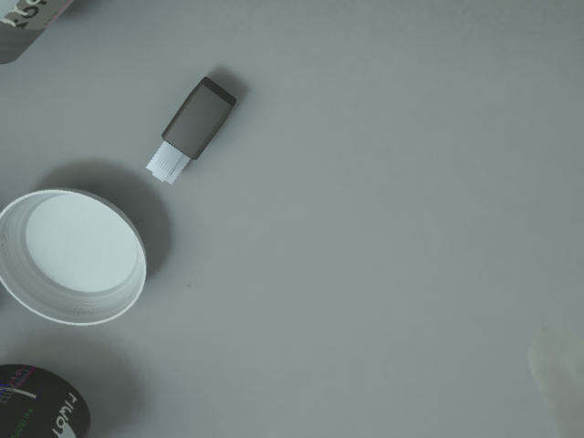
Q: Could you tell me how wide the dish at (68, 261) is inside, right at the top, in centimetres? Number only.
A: 6.0
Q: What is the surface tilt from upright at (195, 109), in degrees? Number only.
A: 90
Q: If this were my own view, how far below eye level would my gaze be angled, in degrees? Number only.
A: 65
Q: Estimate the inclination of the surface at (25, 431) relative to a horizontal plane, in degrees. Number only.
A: 86
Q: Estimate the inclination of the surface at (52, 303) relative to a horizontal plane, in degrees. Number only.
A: 65
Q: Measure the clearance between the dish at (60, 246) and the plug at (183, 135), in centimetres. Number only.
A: 2.0
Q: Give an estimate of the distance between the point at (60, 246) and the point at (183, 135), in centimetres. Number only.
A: 7.8
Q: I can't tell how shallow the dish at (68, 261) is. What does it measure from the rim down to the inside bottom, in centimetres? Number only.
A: 1.4
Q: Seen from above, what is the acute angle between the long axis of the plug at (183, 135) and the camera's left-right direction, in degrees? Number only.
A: 52
